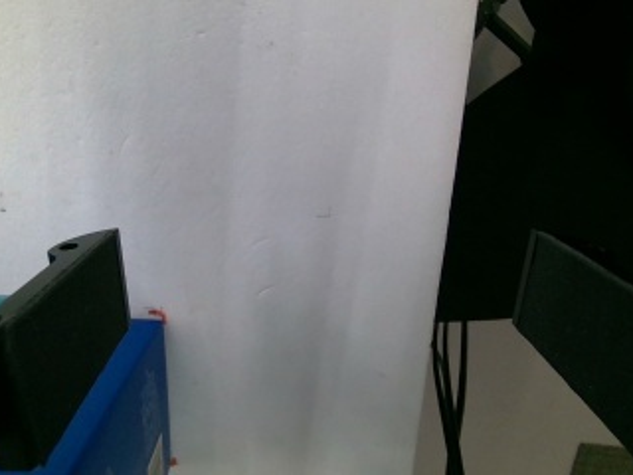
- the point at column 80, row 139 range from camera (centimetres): 19.5
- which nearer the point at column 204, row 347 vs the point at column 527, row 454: point at column 204, row 347
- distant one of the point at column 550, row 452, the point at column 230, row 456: point at column 550, row 452
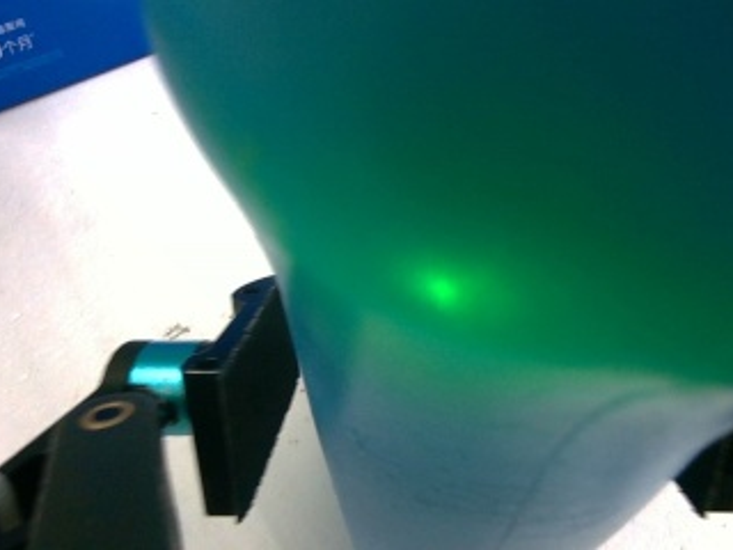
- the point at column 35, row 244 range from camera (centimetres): 22.6
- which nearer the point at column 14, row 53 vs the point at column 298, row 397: point at column 298, row 397
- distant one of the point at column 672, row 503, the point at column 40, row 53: point at column 40, row 53
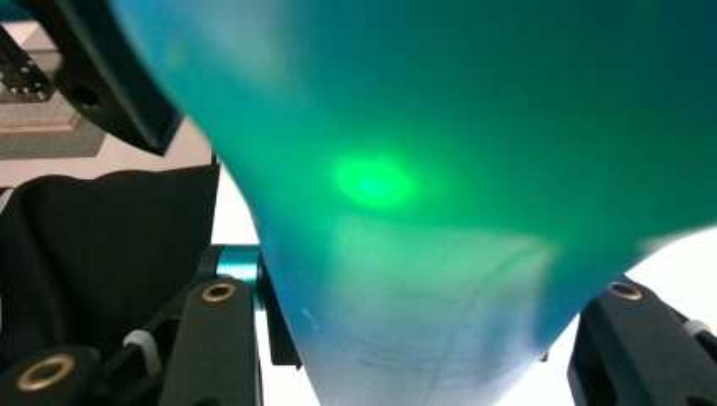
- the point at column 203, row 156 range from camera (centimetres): 121.1
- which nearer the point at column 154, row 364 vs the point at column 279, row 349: point at column 154, row 364
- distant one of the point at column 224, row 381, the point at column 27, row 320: point at column 27, row 320
